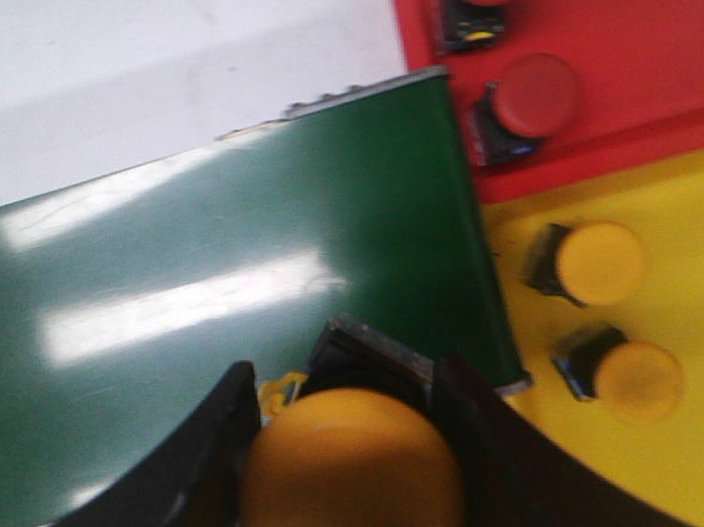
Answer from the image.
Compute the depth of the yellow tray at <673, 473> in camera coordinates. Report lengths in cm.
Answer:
The depth is 33.4 cm.
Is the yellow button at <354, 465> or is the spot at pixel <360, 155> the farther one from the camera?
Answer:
The spot at pixel <360, 155> is deeper.
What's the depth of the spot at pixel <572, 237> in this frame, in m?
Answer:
Close to 0.260 m.
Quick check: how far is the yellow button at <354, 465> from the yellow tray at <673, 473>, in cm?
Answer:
About 31.6 cm, straight-line.
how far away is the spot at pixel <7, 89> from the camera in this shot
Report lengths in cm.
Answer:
I'd estimate 34.2 cm.
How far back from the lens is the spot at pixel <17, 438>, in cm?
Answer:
Around 27.2 cm.
